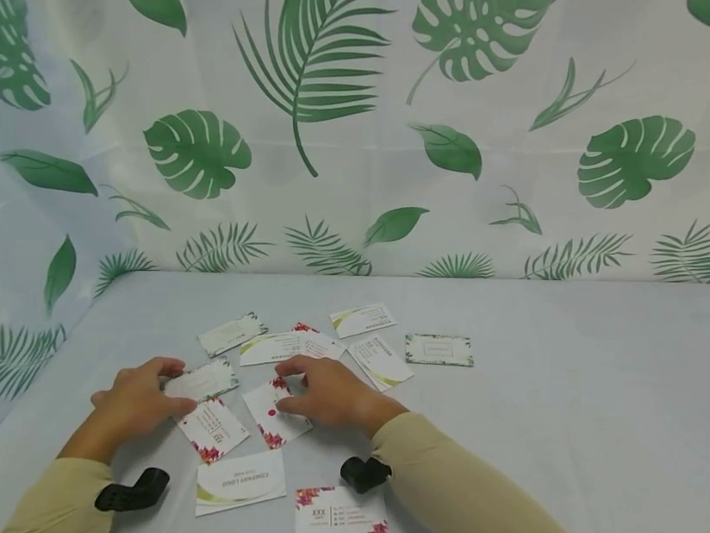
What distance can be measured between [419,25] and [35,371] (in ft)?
2.203

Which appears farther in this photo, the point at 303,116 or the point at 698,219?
the point at 698,219

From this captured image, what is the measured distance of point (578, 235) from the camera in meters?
0.639

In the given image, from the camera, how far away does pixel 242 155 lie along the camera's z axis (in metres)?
0.594

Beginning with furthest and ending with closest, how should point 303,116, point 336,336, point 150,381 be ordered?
1. point 336,336
2. point 303,116
3. point 150,381

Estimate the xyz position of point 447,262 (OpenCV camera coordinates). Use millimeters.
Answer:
(153, -8, 690)

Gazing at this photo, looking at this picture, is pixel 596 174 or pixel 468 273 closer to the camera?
pixel 596 174

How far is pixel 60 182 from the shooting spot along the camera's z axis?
0.520m

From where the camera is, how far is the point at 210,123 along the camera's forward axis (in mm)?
563

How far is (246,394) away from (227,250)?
290 mm

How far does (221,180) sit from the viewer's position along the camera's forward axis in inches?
24.50

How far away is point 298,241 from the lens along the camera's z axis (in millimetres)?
690

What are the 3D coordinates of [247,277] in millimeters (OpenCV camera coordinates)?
(-188, 21, 729)

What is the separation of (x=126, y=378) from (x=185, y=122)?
364 mm

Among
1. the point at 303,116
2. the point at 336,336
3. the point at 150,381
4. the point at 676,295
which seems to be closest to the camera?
the point at 150,381

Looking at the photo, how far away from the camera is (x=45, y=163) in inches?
19.40

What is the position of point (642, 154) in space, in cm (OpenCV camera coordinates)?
(37.3, -16.1, 53.4)

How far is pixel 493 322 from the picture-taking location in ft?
2.038

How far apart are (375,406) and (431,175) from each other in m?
0.345

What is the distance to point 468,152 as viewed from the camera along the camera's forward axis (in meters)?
0.548

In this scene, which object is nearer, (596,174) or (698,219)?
(596,174)

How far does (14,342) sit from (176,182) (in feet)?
0.980

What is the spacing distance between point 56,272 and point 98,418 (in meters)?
0.252
